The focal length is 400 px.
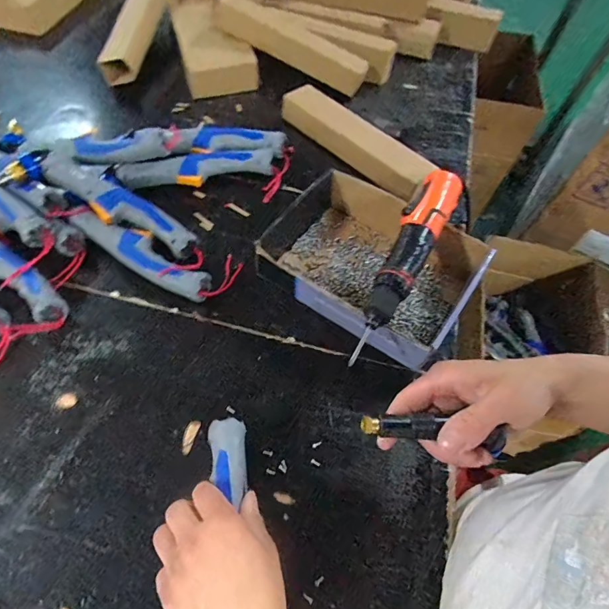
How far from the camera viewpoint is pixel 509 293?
128.3 cm

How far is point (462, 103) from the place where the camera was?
0.78 m

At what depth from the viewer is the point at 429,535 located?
37.9 cm

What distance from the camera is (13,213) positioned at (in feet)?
1.61

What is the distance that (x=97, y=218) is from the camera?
0.53 metres

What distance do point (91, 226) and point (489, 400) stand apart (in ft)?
1.68

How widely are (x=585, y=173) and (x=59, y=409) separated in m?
1.30

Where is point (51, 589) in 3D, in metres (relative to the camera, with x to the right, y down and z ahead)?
(-0.234, 0.264, 0.332)

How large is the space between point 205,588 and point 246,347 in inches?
10.28

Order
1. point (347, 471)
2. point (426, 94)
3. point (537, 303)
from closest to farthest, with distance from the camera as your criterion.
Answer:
1. point (347, 471)
2. point (426, 94)
3. point (537, 303)

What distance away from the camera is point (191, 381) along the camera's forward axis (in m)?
0.45

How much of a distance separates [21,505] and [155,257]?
0.31 m

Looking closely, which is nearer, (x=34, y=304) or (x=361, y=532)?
(x=361, y=532)

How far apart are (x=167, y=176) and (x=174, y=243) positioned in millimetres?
125

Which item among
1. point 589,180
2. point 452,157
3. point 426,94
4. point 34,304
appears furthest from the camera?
point 589,180

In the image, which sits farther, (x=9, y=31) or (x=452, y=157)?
(x=9, y=31)

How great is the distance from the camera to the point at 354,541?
375mm

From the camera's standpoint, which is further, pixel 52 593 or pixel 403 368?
pixel 403 368

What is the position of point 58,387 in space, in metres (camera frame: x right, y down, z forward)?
(-0.283, 0.096, 0.432)

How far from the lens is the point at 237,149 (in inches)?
24.43

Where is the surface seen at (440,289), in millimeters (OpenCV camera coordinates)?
(176, -17, 538)

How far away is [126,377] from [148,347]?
42mm

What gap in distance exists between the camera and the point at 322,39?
2.417 ft
